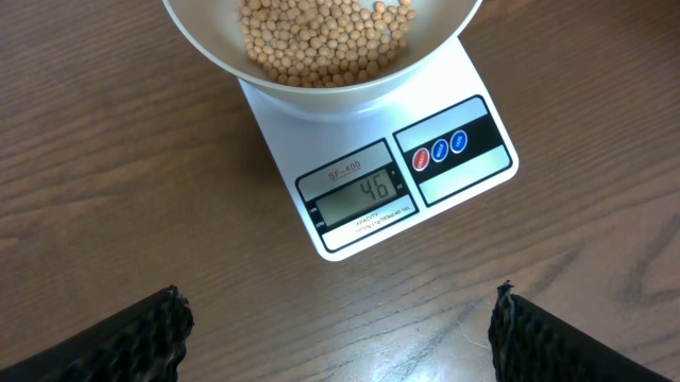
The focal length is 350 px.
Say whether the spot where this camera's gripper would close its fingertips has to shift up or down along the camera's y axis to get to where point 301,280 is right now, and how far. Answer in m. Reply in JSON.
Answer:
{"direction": "down", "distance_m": 0.029}

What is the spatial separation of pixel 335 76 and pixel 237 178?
10.3cm

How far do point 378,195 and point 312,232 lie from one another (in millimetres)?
50

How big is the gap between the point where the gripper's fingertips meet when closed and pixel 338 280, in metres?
0.150

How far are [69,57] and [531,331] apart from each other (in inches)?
13.76

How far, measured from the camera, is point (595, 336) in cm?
23.2

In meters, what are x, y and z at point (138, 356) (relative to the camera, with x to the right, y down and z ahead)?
(-0.048, 0.039, 0.081)

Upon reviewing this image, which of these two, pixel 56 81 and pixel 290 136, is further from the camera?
pixel 56 81

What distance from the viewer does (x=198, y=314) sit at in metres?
0.242

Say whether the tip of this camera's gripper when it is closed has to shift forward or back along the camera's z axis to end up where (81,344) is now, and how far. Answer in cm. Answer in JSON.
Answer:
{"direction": "back", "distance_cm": 3.1}

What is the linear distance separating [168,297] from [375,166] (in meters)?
0.162

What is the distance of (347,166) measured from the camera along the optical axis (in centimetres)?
23.1

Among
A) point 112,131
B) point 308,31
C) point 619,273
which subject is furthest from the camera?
point 112,131

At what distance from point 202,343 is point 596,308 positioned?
274mm

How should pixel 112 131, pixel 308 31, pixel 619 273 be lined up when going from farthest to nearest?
1. pixel 112 131
2. pixel 619 273
3. pixel 308 31

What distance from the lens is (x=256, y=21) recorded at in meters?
0.217

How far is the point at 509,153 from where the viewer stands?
0.234 m

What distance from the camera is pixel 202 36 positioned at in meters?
0.175

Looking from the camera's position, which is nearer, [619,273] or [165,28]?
[619,273]

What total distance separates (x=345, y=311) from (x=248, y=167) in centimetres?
12.5

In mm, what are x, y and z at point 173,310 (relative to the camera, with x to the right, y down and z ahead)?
(-47, 33, 95)

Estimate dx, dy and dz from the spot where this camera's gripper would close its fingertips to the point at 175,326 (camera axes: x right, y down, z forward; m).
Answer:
(-0.046, 0.004, 0.001)

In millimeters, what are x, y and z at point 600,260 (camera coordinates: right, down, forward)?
(181, 48, 239)

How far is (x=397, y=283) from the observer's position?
0.792 feet

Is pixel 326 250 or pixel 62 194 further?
pixel 62 194

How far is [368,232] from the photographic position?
0.755ft

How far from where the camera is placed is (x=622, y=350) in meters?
0.231
